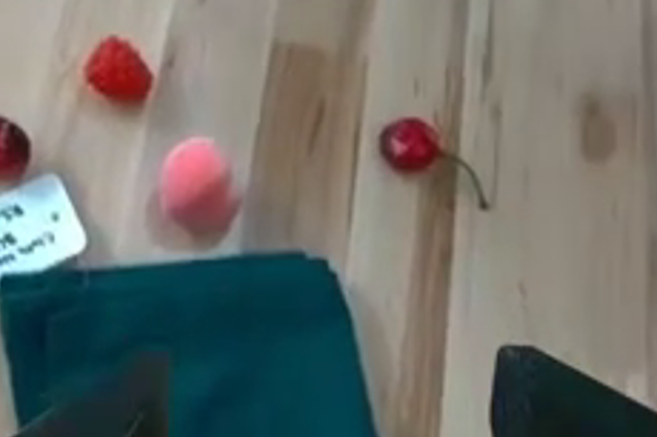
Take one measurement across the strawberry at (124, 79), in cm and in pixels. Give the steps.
Real span ≈ 2.7 cm
Edge pixels: (93, 49), (144, 99)
Apparent span = √((144 − 93)² + (99 − 49)²) = 71 px
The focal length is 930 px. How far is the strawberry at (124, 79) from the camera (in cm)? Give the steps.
Distance = focal length × real span ÷ apparent span = 930 × 2.7 ÷ 71 = 35.4 cm
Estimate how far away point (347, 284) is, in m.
0.368
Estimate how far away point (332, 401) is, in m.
0.340
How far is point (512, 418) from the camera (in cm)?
10.0
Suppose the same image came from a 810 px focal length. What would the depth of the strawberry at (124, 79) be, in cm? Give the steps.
Distance = focal length × real span ÷ apparent span = 810 × 2.7 ÷ 71 = 30.8 cm
